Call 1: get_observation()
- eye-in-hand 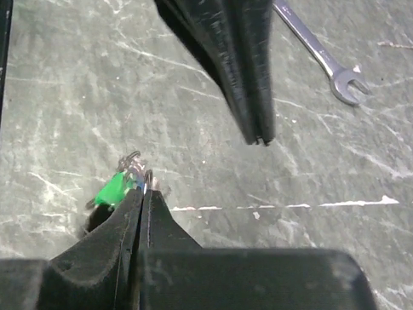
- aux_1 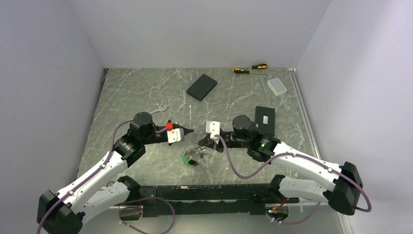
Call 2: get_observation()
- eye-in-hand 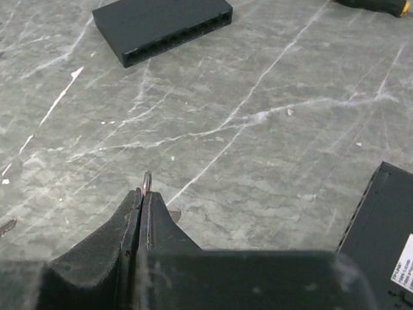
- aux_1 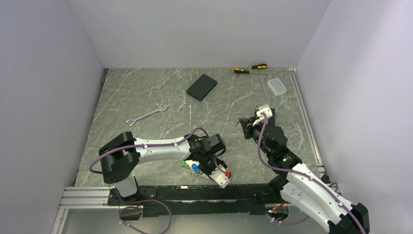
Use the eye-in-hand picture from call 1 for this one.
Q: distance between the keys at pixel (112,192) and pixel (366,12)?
457 millimetres
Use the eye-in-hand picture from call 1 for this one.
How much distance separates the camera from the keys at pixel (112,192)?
343 millimetres
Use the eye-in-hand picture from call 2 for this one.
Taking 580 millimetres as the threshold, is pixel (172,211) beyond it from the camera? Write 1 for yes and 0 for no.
0
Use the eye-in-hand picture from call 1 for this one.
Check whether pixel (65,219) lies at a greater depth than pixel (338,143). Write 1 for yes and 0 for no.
0
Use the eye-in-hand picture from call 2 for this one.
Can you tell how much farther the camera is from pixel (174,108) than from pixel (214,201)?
61 millimetres
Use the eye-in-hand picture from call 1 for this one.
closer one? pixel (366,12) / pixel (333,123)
pixel (333,123)
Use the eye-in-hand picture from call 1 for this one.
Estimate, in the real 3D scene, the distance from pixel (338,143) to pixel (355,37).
176 millimetres
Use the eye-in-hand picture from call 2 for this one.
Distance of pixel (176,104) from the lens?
426 millimetres
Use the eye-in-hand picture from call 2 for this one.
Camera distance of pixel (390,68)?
460 millimetres
